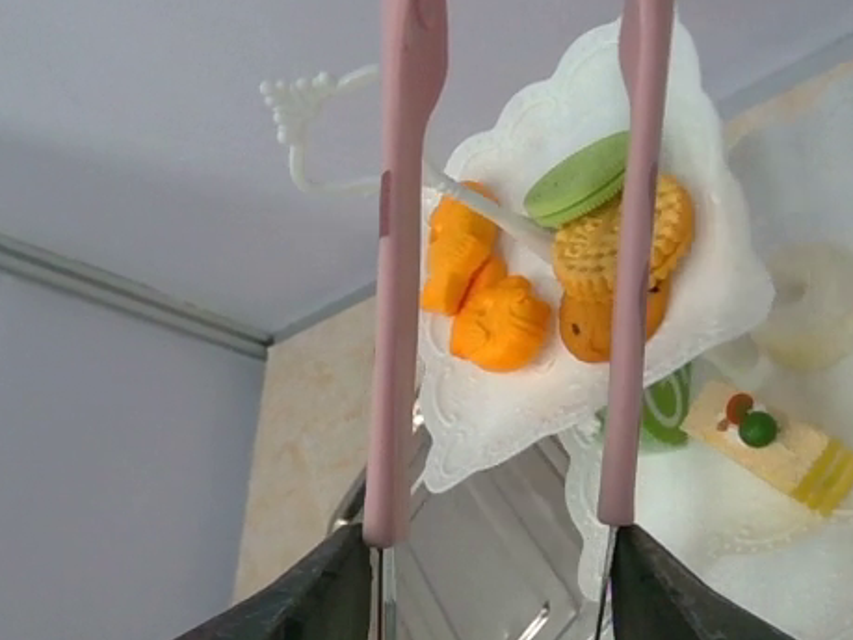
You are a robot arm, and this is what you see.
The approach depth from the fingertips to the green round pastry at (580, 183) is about 15.2 centimetres.
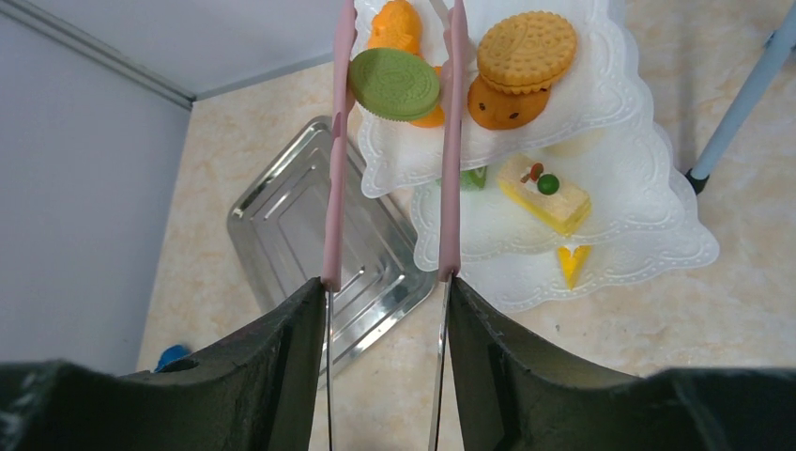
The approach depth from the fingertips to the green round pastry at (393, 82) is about 6.1 centimetres.
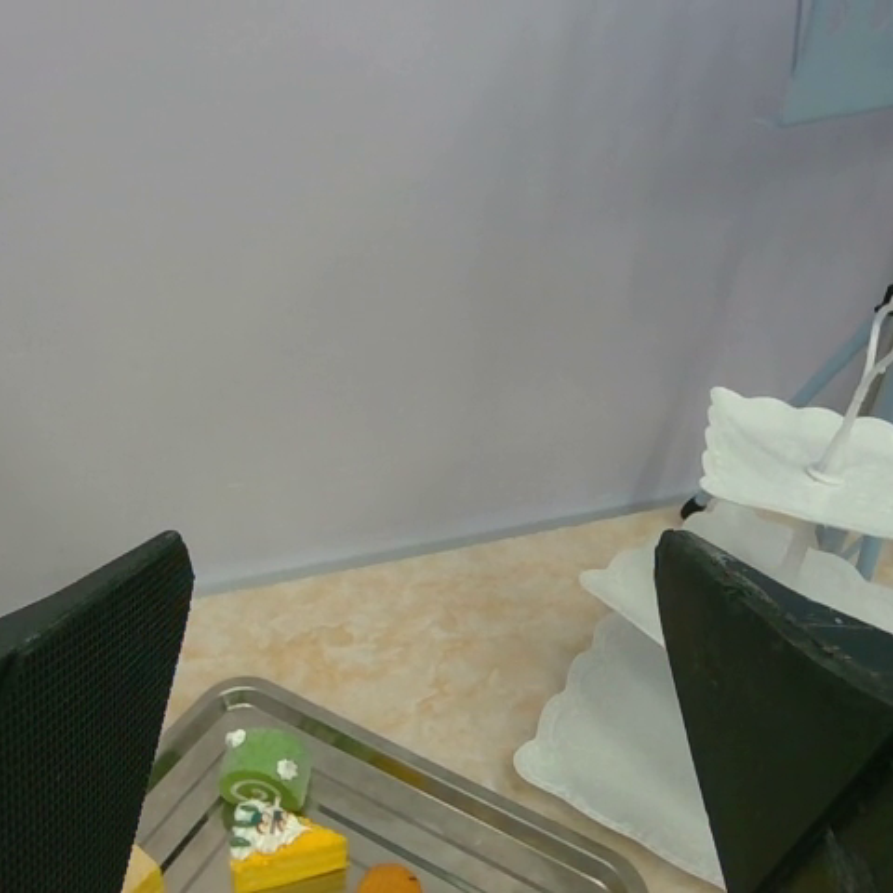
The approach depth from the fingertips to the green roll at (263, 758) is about 10.4 centimetres.
